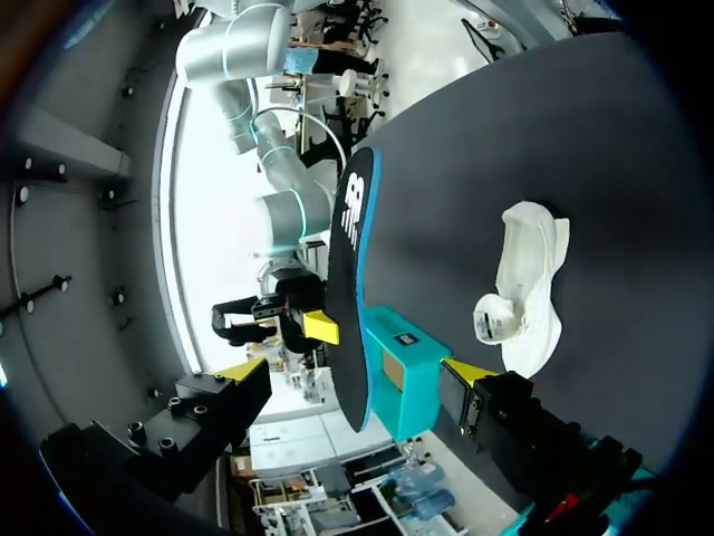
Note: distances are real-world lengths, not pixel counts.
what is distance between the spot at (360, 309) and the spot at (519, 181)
around 0.371 meters
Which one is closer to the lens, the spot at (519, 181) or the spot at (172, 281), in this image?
the spot at (519, 181)
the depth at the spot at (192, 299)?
around 2.726 meters
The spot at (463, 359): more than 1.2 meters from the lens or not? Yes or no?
no
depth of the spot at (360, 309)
around 0.168 meters
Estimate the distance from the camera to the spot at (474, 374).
around 0.080 meters
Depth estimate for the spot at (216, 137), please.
around 2.398 meters
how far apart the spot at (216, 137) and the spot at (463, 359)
around 3.506 meters
